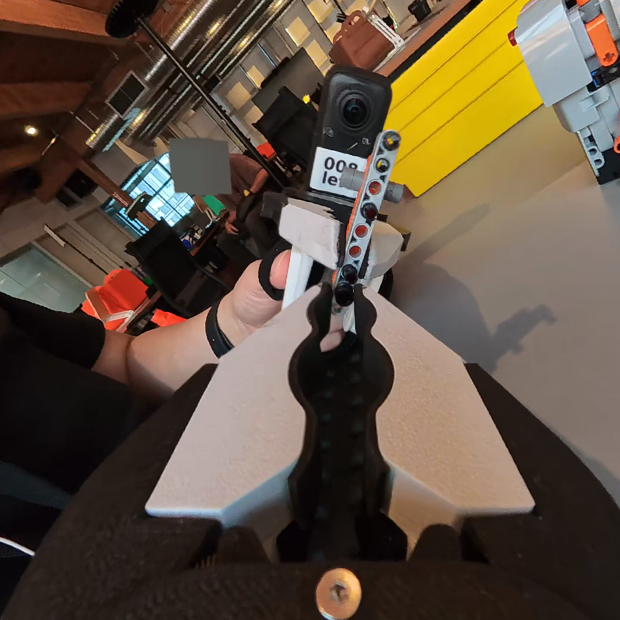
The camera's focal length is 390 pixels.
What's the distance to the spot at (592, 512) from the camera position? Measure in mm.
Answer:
It's roughly 58 mm from the lens.
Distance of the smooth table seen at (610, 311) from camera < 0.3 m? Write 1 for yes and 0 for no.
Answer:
1
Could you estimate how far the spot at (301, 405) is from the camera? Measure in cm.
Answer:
I'd estimate 8.7 cm.
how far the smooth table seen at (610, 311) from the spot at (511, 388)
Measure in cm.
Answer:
Straight line: 5.9 cm.
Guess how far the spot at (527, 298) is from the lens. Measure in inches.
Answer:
About 8.8 in from the camera.
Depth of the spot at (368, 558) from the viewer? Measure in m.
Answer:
Looks like 0.155 m.
